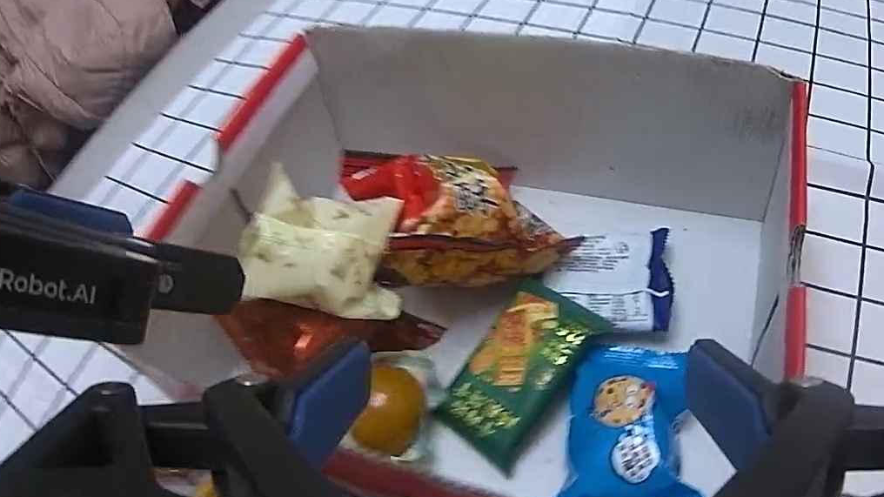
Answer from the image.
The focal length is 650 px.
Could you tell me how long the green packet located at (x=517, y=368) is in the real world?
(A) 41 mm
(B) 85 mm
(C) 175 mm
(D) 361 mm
(B)
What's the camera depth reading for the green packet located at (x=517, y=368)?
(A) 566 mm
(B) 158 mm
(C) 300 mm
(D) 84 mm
(C)
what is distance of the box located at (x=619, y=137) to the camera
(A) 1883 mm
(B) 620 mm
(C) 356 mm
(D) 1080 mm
(C)
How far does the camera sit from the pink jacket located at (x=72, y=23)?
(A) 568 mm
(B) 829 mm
(B)
